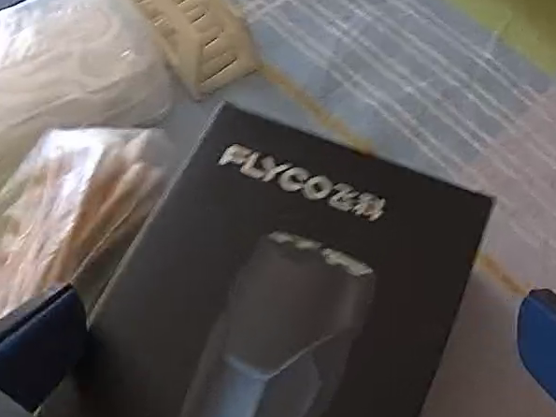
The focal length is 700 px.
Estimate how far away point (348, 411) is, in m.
0.140
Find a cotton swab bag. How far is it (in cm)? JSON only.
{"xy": [76, 215], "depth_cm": 18.5}
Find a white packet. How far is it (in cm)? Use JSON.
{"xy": [38, 84], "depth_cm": 22.2}
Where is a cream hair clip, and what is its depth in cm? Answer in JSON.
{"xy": [178, 0], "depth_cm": 23.5}
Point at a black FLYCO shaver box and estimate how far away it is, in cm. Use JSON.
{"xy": [309, 280], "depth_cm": 15.9}
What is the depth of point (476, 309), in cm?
20.3
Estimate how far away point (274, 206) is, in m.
0.172
